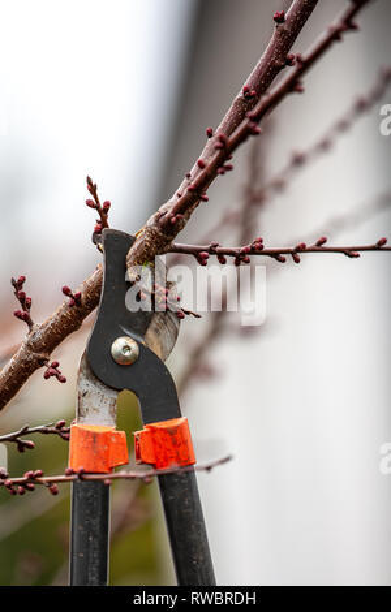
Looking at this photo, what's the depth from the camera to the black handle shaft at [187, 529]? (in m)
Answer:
0.704 m
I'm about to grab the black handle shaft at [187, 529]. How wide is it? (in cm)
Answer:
2.5 cm
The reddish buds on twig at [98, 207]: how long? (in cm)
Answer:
3.9 cm
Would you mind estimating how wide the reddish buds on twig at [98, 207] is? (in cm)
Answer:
1.5 cm
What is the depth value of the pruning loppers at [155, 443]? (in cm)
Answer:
71.8 cm
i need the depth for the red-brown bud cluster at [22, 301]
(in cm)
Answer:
76.6 cm
